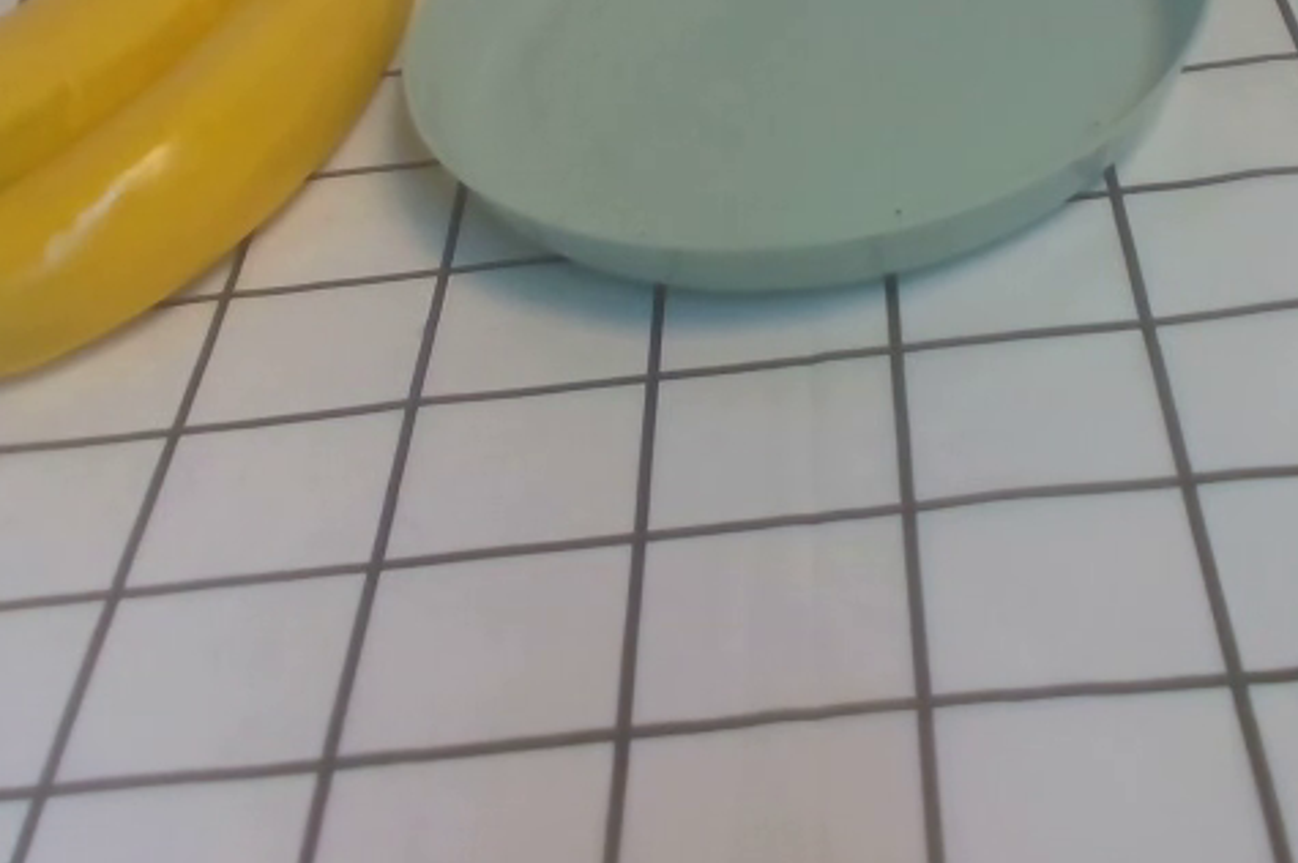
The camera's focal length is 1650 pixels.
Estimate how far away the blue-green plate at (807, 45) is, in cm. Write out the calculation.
Actual span ≈ 18.5 cm
Edge pixels: (404, 89), (1208, 0)
Span in pixels = √((1208 − 404)² + (89 − 0)²) = 809 px
Depth = focal length × actual span ÷ span in pixels = 1650 × 18.5 ÷ 809 = 37.7 cm
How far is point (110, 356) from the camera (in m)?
0.350
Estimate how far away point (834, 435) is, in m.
0.307
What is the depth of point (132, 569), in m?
0.304
